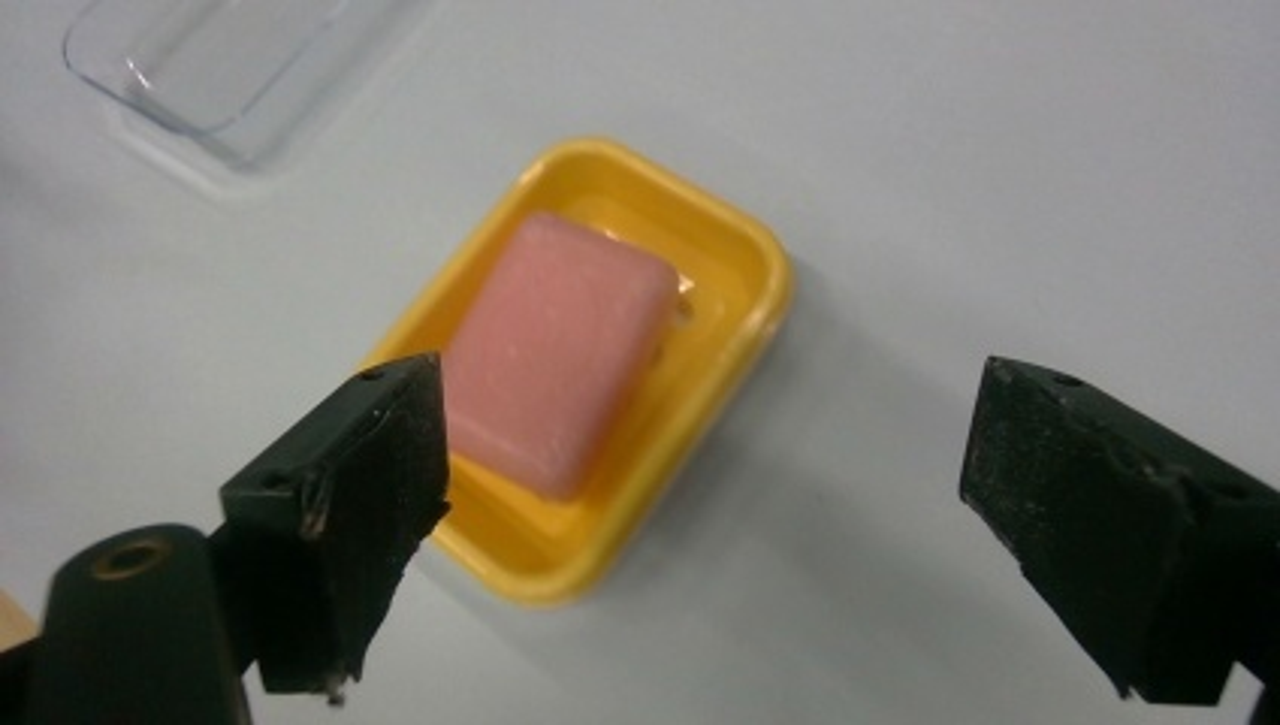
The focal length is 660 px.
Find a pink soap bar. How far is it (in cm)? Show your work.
Position in the image: (547, 354)
Endpoints: (485, 464), (613, 241)
Apparent size = √((613 − 485)² + (464 − 241)²) = 257 px
True size ≈ 7.4 cm
Distance = focal length × true size ÷ apparent size = 660 × 7.4 ÷ 257 = 19.0 cm
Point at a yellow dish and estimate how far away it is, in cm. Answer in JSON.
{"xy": [535, 545], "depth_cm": 19.7}
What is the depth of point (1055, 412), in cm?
7.8
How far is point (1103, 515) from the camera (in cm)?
7.2
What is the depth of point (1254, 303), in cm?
21.5
